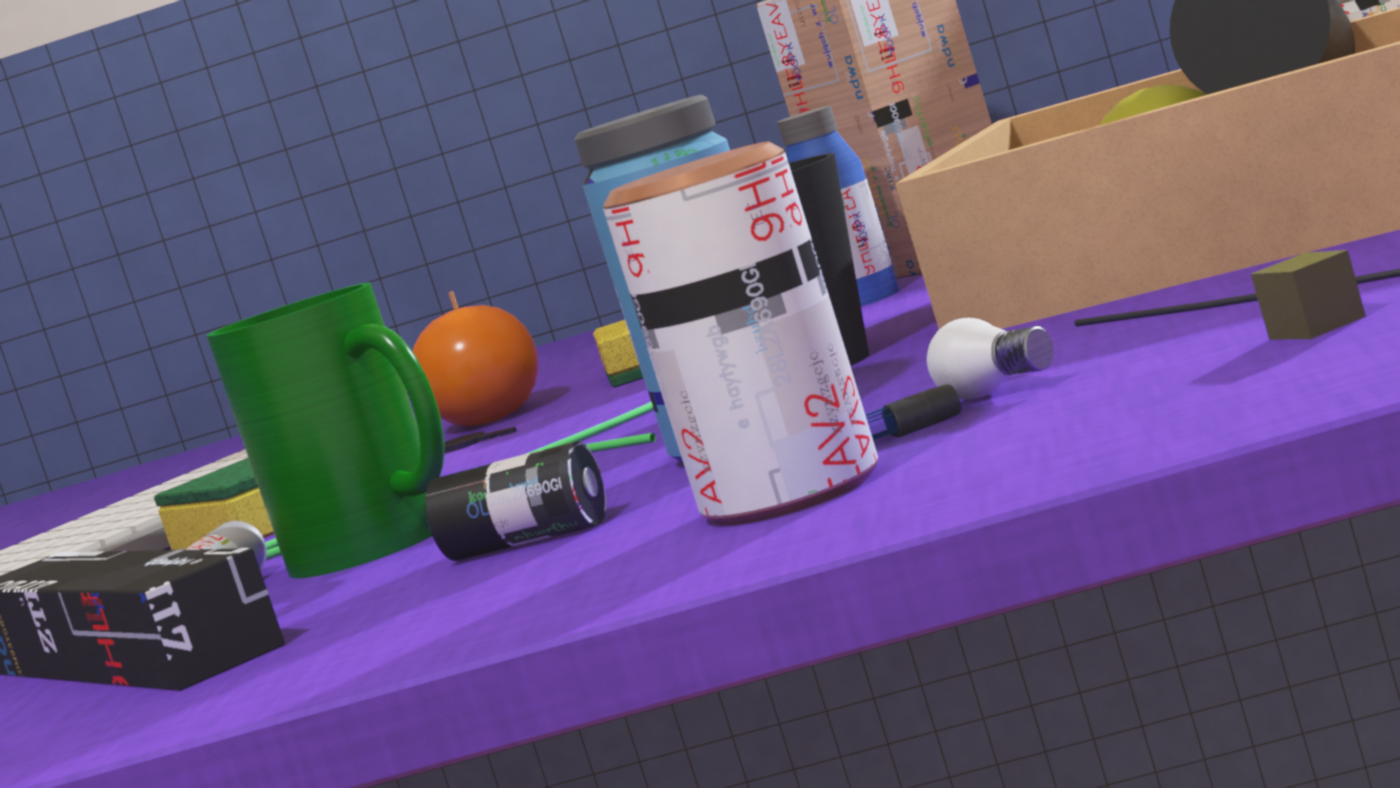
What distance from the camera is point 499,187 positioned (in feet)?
5.45

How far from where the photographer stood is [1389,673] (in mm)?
1657

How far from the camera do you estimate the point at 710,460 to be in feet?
2.88

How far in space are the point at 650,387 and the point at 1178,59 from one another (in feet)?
1.03

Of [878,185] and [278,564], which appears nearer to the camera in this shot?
[278,564]

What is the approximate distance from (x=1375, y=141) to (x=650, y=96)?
66.2cm

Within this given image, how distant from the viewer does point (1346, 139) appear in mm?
1067

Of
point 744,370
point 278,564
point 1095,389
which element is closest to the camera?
point 744,370

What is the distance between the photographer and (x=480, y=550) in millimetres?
973

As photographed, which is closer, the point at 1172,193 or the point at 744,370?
the point at 744,370

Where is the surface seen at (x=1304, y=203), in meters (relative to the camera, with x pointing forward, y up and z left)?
(1.079, 0.080, -0.255)

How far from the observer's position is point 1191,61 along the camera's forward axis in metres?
1.16

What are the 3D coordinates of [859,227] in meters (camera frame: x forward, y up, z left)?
(1.359, 0.089, -0.085)

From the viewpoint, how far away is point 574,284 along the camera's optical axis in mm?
1666

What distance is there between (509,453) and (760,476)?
1.230ft

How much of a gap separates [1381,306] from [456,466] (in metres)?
0.49

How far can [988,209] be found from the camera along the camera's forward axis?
1126mm
